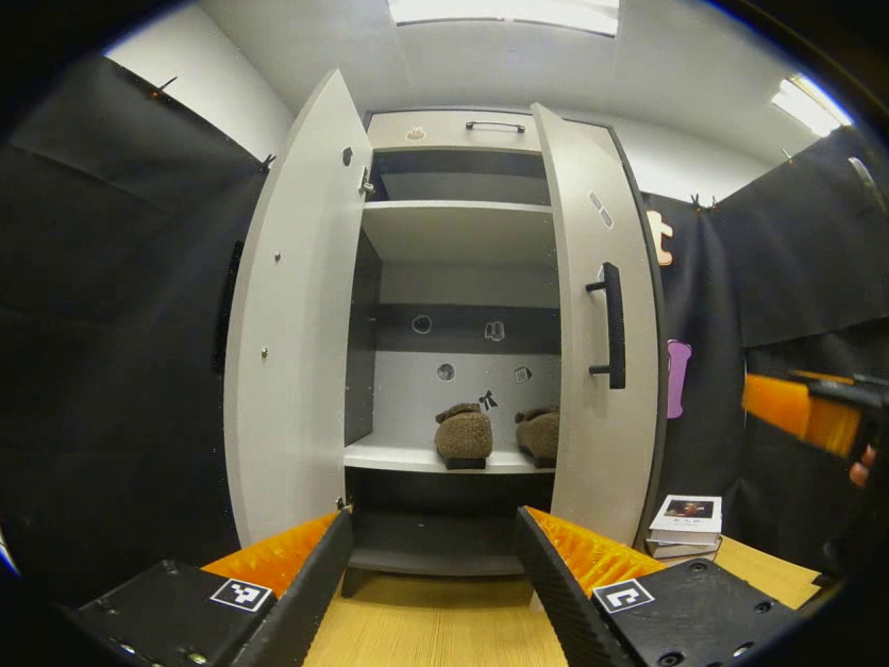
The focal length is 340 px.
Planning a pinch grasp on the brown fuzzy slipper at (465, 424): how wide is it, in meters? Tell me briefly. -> The brown fuzzy slipper at (465, 424) is roughly 0.077m across.
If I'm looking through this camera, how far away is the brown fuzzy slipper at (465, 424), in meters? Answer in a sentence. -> The brown fuzzy slipper at (465, 424) appears at a camera distance of 0.430m.
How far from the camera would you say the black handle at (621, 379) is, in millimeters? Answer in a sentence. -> Relative to the camera, the black handle at (621, 379) sits at a depth of 333mm.
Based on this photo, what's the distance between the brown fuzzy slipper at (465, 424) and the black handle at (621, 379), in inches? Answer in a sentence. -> The brown fuzzy slipper at (465, 424) and the black handle at (621, 379) sit about 8.0in from each other.
